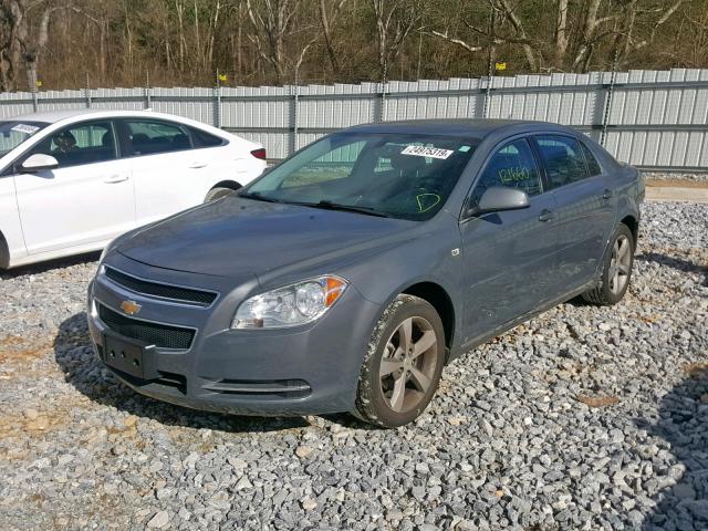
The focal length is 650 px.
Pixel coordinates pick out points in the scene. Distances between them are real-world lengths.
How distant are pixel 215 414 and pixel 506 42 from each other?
2373cm

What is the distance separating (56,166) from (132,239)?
119 inches

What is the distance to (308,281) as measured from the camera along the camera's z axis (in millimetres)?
3105

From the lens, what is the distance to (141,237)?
385 centimetres

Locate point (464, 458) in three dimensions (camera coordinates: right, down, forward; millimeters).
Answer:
(553, 969, 3277)

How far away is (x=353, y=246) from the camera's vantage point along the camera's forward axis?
11.0ft

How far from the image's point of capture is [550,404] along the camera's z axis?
3891mm

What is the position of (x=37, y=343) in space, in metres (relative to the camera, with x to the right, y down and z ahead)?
(-2.29, 0.56, 4.72)

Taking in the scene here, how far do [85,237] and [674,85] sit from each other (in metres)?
12.5

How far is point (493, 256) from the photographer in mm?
3949

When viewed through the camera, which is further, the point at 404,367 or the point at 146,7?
the point at 146,7

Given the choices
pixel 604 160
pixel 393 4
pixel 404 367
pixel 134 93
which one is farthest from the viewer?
pixel 393 4

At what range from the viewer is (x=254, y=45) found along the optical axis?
36.6 meters

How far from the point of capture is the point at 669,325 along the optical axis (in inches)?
206

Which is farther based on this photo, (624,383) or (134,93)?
(134,93)

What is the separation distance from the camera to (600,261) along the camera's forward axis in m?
5.23

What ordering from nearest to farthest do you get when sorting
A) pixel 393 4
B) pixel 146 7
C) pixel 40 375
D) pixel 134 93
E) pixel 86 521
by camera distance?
pixel 86 521 → pixel 40 375 → pixel 134 93 → pixel 393 4 → pixel 146 7

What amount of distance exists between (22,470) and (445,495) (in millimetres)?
2012

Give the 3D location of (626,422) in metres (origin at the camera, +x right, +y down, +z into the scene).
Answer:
(1.53, 0.88, 3.67)

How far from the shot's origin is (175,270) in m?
3.26

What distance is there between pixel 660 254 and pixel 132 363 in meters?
6.11

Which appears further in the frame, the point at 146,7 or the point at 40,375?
the point at 146,7

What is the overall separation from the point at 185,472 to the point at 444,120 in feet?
10.2
